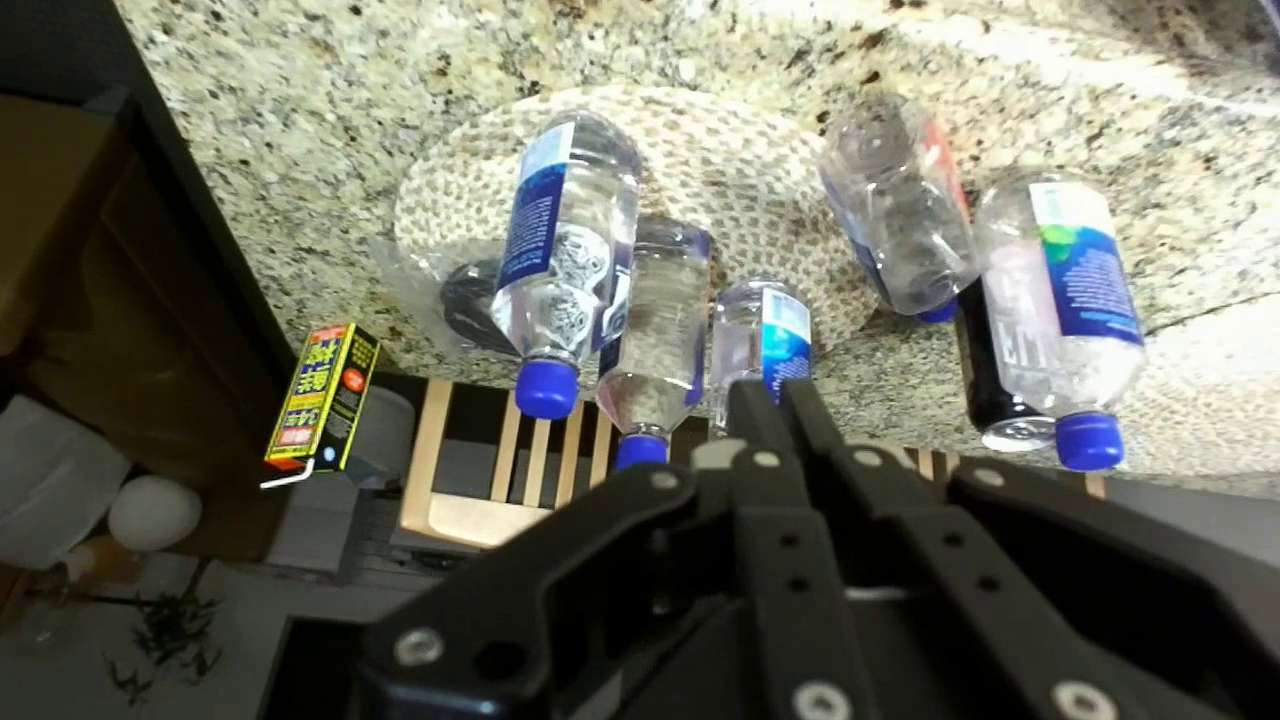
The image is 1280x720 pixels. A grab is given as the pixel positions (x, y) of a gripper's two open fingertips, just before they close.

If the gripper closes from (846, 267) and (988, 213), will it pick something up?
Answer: Yes

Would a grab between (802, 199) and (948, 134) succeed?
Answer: No

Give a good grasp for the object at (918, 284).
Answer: [[842, 258], [976, 205]]

